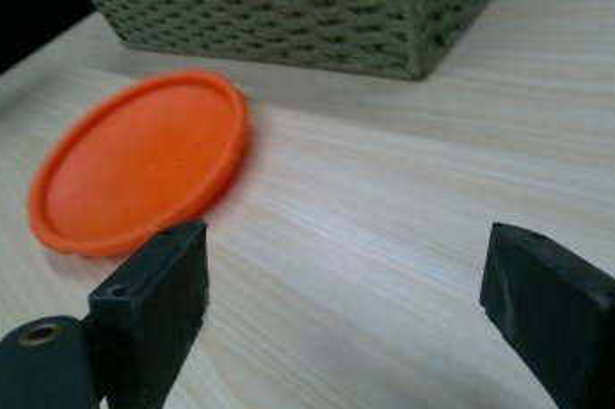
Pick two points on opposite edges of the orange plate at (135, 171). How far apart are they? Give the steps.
True size ≈ 14.4 cm
Opposite edges: (30, 222), (245, 108)
Size in pixels = √((245 - 30)² + (222 - 108)²) = 243 px
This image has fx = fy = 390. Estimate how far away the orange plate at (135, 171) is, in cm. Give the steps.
Distance from the camera = focal length × true size / size in pixels = 390 × 14.4 / 243 = 23.1 cm
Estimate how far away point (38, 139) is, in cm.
36.3
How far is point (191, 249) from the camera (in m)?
0.084
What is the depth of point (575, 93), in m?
0.183
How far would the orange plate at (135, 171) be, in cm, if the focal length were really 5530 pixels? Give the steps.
Distance from the camera = focal length × true size / size in pixels = 5530 × 14.4 / 243 = 327.7 cm
